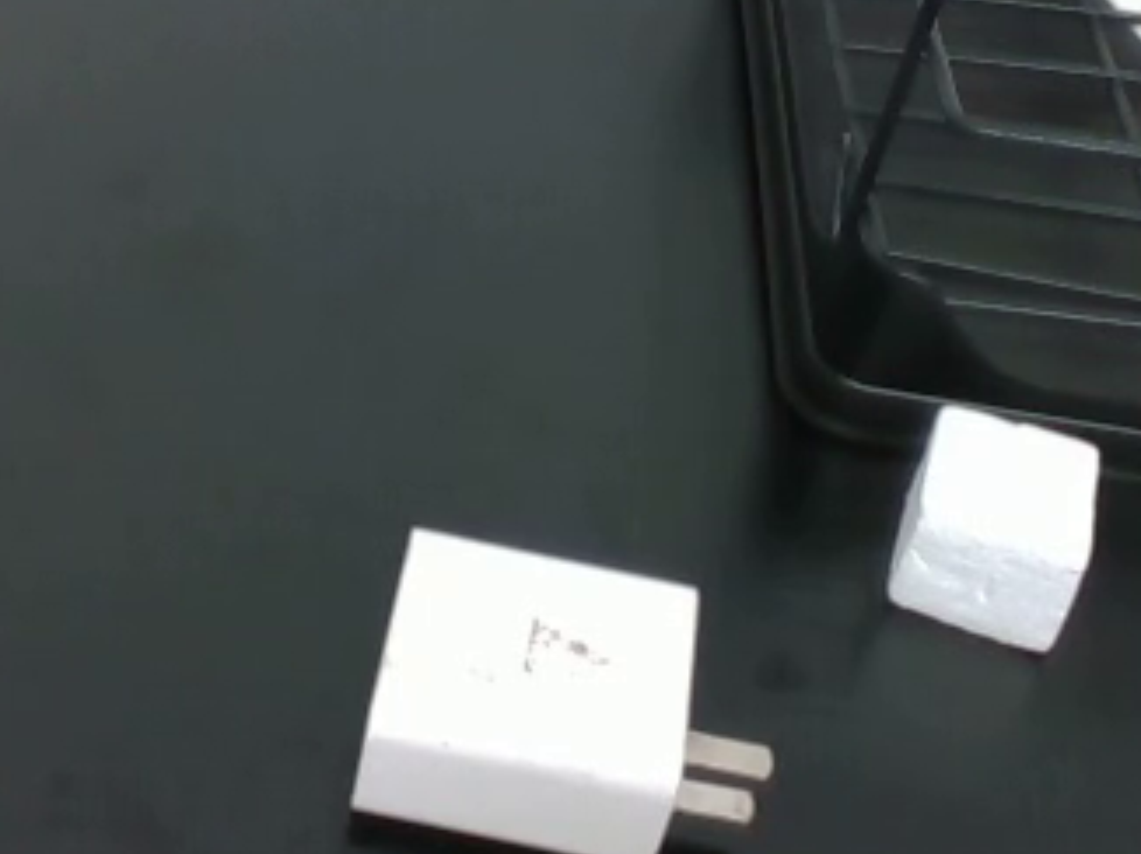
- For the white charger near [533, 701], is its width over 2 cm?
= yes
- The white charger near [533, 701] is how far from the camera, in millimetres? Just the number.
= 358
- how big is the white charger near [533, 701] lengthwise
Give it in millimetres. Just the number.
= 71
